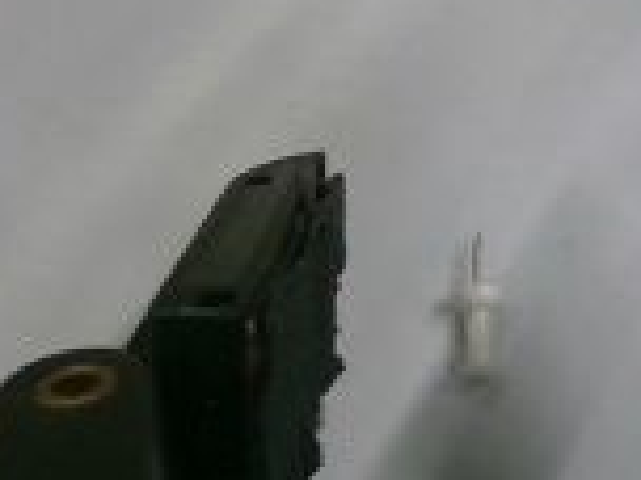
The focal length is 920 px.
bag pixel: No bag visible.
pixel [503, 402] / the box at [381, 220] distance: Can't see any box.
